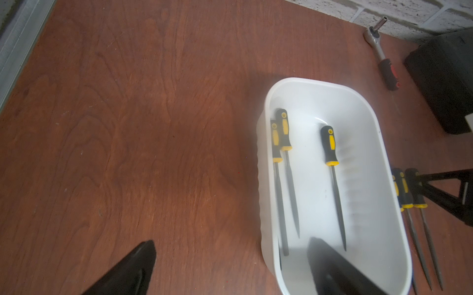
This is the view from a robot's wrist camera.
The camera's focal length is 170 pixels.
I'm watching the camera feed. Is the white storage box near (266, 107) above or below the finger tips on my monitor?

above

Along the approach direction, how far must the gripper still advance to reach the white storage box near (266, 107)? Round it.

15 cm

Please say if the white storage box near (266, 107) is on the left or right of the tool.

right

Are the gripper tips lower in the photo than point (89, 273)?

no

